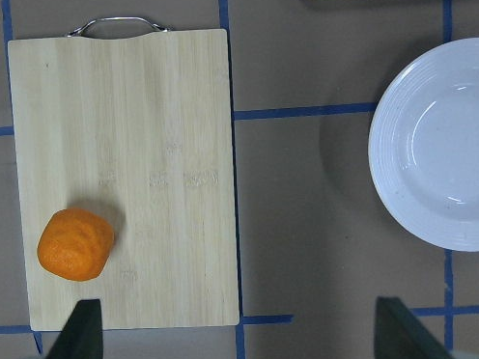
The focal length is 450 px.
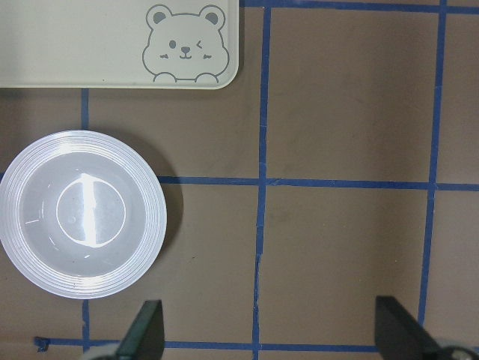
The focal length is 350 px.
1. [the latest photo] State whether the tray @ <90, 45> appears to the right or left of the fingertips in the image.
Left
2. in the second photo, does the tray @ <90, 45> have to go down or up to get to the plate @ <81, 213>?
Down
